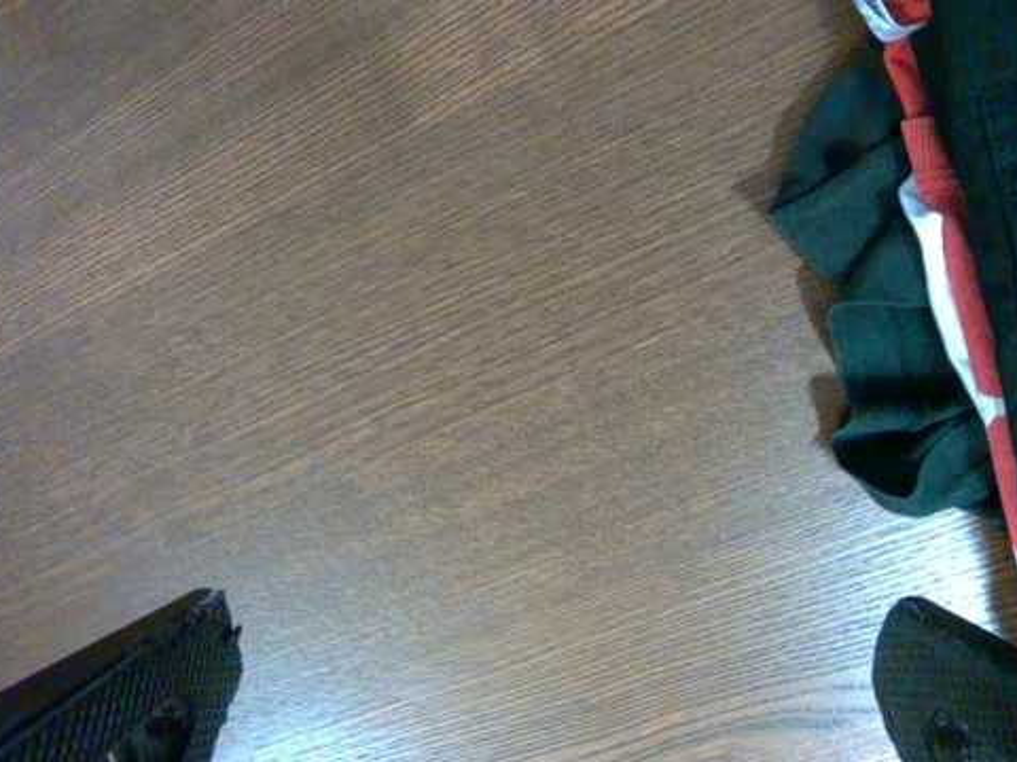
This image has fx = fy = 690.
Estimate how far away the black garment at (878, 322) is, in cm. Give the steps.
Physical size: about 14.6 cm
Endpoints: (822, 103), (927, 513)
Size in pixels = sqrt((927 - 822)^2 + (513 - 103)^2) = 423 px
Depth = focal length * physical size / size in pixels = 690 * 14.6 / 423 = 23.8 cm
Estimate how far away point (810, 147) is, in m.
0.236
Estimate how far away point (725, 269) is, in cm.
25.0
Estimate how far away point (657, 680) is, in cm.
27.8
